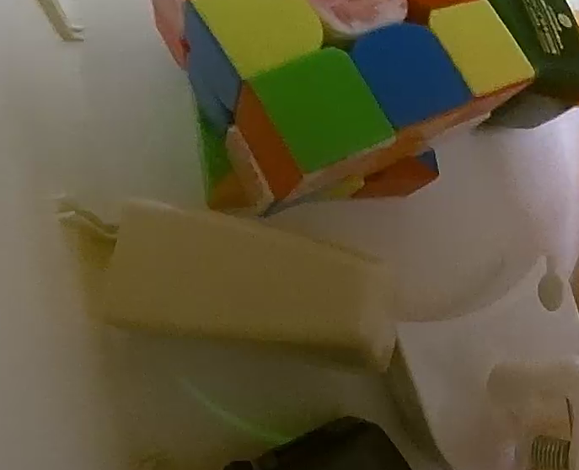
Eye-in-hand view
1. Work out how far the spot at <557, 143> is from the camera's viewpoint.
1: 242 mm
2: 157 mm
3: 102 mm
2: 157 mm
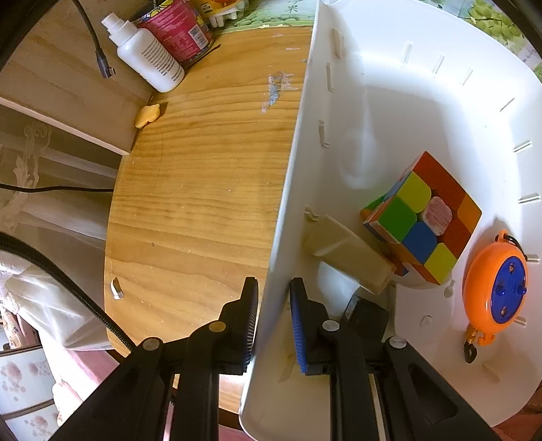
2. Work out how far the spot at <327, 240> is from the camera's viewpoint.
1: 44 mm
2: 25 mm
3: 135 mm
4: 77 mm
3: 135 mm
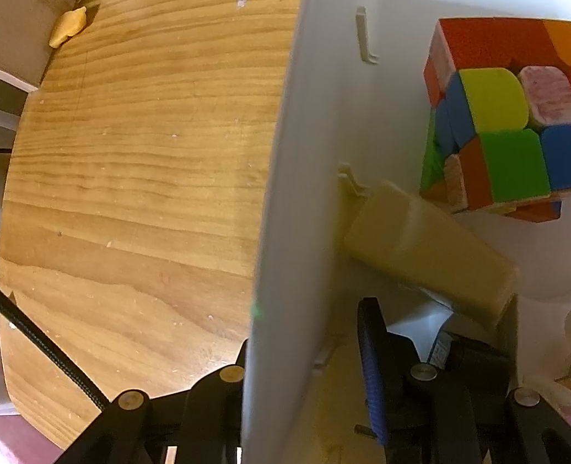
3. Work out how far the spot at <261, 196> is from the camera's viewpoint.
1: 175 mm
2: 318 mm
1: 175 mm
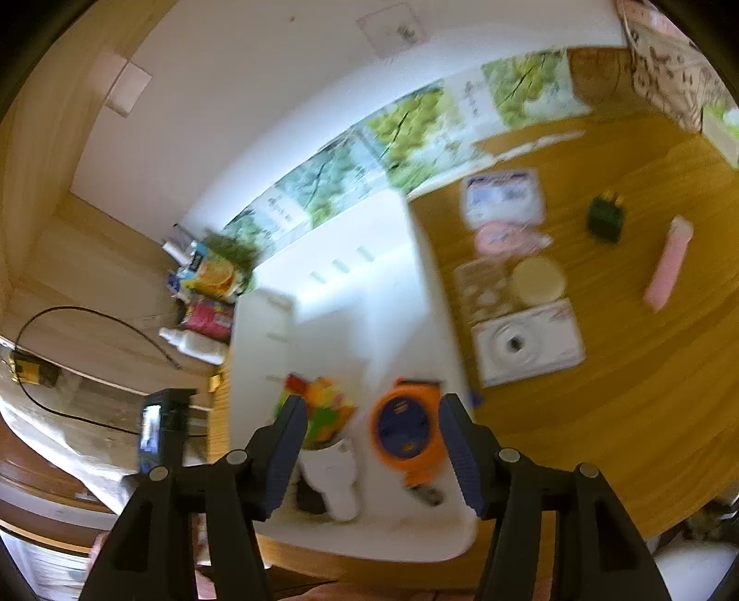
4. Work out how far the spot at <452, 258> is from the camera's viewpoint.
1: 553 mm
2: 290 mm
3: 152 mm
2: 290 mm
